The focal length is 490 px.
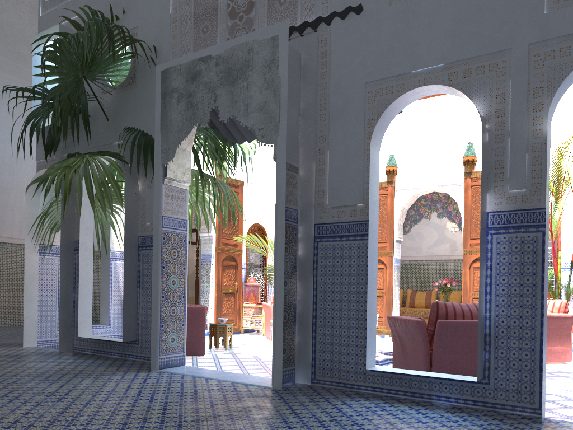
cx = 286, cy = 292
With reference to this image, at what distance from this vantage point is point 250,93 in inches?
130

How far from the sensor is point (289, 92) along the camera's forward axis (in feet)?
10.9

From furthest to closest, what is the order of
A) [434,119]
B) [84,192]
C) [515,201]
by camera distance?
[434,119]
[84,192]
[515,201]

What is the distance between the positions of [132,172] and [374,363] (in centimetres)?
277

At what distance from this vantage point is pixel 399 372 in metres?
2.88

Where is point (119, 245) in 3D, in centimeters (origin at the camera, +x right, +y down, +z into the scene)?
(-212, -60, 622)

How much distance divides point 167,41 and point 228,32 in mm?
678

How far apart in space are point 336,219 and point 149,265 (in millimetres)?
1864

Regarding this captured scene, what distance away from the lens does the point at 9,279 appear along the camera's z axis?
780 centimetres

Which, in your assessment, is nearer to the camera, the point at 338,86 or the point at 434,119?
the point at 338,86

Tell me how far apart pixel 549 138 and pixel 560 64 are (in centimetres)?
39

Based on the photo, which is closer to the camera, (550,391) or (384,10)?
(384,10)

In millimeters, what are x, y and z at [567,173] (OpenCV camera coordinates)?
(3443, -1452, 6002)

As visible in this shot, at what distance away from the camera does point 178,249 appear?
3.96 m

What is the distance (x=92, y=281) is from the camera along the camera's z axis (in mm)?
4734

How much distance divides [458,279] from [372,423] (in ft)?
25.6

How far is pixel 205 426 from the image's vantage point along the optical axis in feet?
7.50

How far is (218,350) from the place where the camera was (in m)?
5.88

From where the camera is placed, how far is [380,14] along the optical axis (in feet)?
10.2

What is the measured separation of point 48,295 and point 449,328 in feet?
14.1

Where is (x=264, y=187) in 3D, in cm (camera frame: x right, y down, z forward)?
(-40, -188, 878)

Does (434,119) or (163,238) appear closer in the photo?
(163,238)

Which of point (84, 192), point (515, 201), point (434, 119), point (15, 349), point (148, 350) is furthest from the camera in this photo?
point (434, 119)
